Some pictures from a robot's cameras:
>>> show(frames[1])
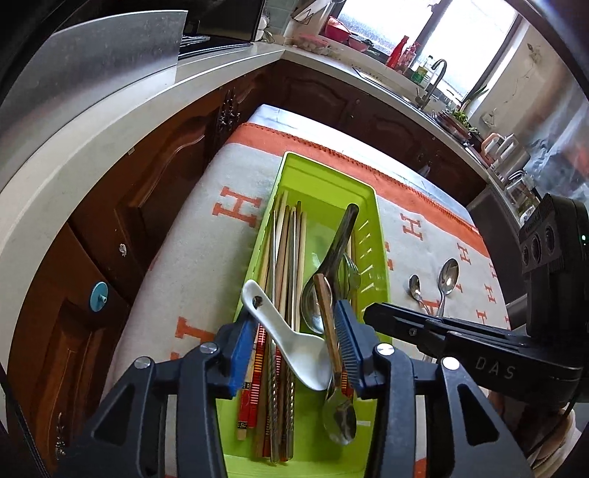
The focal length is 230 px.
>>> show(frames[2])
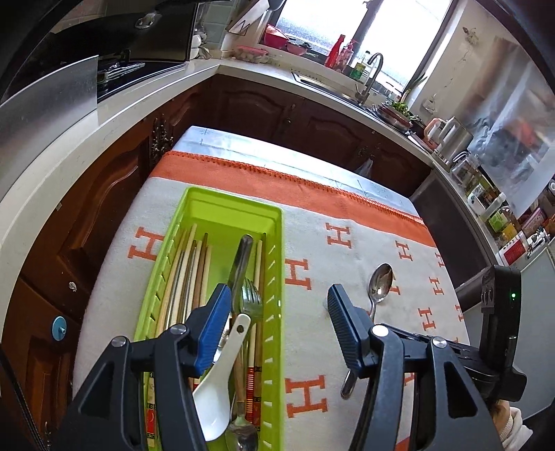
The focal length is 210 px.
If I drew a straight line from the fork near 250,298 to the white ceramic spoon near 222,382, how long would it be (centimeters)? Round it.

approx 8 cm

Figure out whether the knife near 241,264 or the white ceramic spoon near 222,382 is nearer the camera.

Pretty sure it's the white ceramic spoon.

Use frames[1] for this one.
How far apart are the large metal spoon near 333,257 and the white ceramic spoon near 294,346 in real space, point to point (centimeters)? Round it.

10 cm

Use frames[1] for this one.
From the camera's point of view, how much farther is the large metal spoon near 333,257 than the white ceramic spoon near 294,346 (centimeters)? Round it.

Roughly 7 cm farther from the camera.

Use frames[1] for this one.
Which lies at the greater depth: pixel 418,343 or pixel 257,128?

Pixel 257,128 is the farther one.

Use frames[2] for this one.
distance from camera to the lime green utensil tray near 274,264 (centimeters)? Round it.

Estimated at 22 cm.

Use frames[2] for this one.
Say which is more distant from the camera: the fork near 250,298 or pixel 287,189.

Pixel 287,189, by depth.

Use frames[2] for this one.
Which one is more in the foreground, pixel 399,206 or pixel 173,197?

That would be pixel 173,197.

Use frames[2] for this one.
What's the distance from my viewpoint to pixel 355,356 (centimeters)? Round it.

7 cm or so.

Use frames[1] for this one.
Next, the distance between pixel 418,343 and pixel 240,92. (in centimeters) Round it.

Looks like 58 cm.

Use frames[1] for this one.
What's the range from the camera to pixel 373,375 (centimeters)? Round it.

Depth: 7 cm.

